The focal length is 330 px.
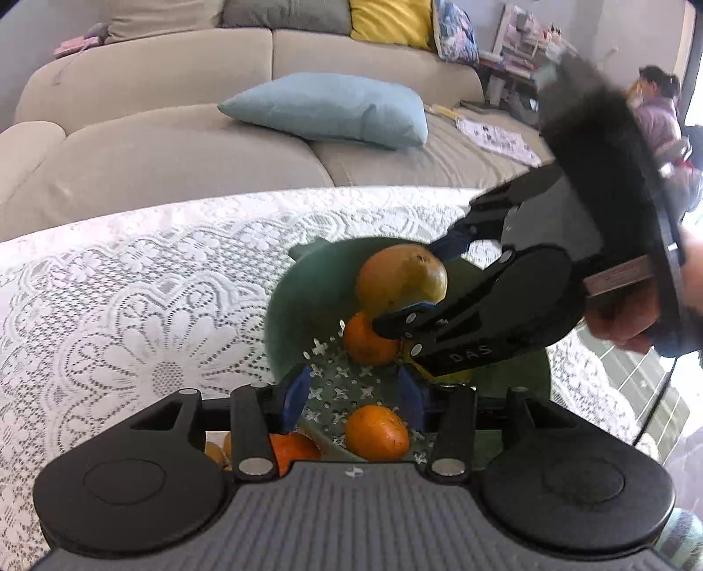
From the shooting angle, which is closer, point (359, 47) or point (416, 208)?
point (416, 208)

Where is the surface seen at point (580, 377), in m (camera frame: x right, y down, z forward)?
(0.259, 0.096, 0.299)

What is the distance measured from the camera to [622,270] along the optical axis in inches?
3.44

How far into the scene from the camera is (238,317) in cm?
28.7

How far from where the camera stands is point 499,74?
1.232 m

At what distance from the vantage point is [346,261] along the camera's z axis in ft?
0.858

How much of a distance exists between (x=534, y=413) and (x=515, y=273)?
70 mm

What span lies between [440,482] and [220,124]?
77.5cm

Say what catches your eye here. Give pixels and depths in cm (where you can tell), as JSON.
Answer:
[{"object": "blue cushion", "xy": [334, 107], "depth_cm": 59.5}, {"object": "lace-covered table", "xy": [132, 285]}, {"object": "green perforated bowl", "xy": [308, 298], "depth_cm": 24.5}, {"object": "beige sofa", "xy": [176, 145], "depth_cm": 53.3}, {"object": "pear", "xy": [399, 278], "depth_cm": 20.6}]

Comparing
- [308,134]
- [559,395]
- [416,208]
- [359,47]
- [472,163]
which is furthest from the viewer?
[359,47]

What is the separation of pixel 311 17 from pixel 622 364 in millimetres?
1335

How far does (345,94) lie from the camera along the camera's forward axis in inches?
23.83

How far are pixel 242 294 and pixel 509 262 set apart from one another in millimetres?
247

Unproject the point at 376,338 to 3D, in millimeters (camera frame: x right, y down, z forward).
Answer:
(18, 34, 245)

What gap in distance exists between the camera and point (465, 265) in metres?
0.269

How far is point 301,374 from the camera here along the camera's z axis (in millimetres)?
134

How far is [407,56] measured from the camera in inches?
41.96
